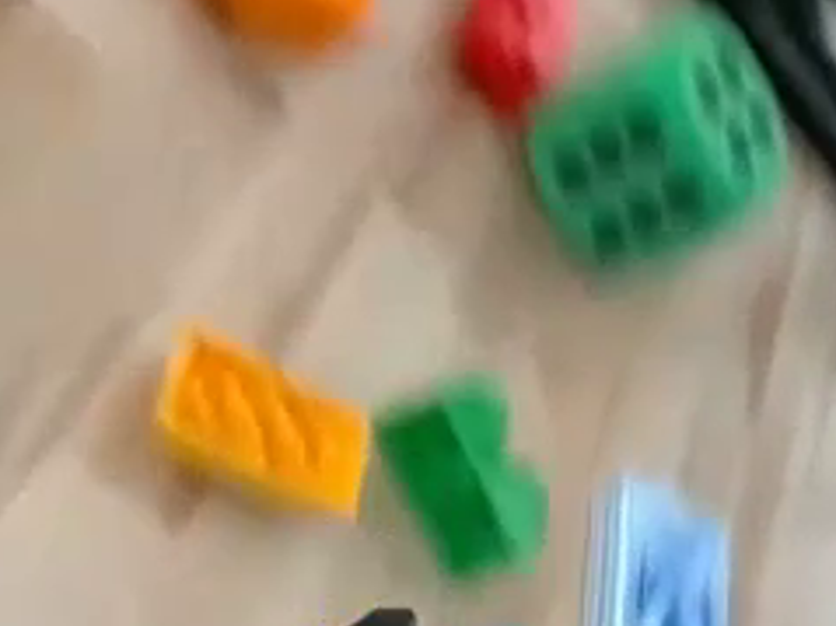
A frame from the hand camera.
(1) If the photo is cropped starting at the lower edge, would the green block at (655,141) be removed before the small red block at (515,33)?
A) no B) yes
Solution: B
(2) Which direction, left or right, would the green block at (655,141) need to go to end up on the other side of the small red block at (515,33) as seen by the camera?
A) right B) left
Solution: B
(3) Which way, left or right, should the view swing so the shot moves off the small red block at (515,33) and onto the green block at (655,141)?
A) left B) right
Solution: B
